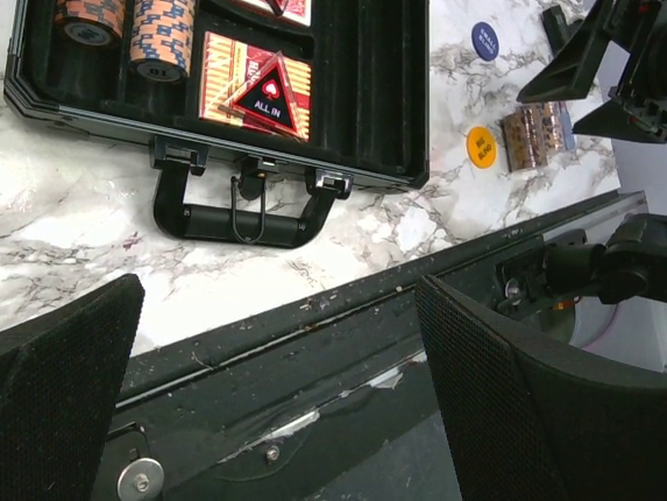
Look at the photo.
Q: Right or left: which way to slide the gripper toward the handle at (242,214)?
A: left
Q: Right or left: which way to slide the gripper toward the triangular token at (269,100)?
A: left
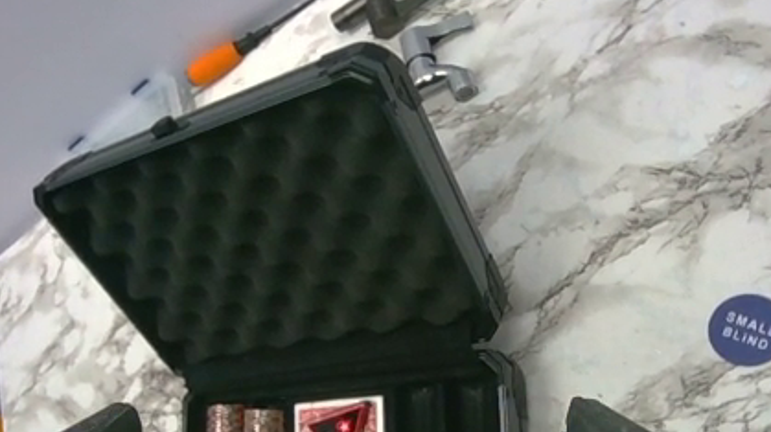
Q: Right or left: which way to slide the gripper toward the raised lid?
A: left
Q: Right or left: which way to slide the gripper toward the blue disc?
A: right
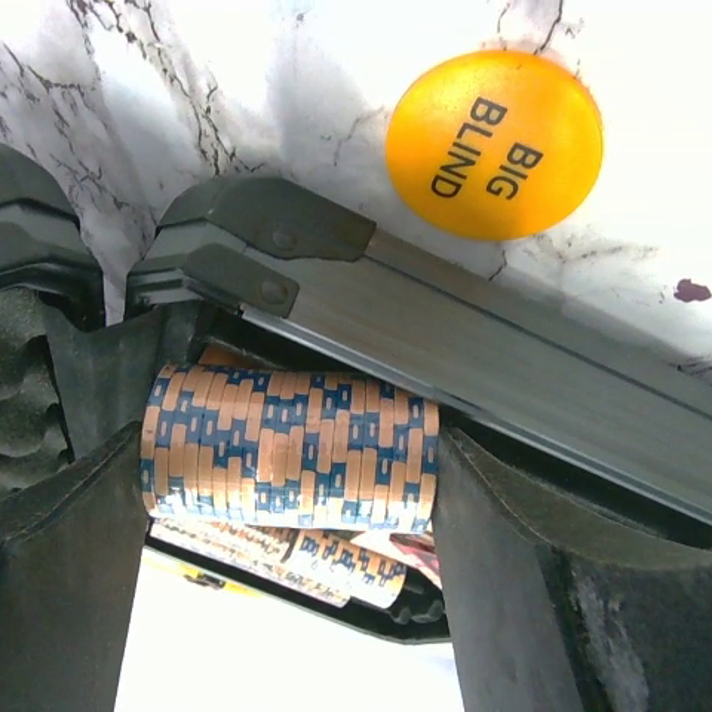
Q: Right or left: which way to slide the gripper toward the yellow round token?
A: right
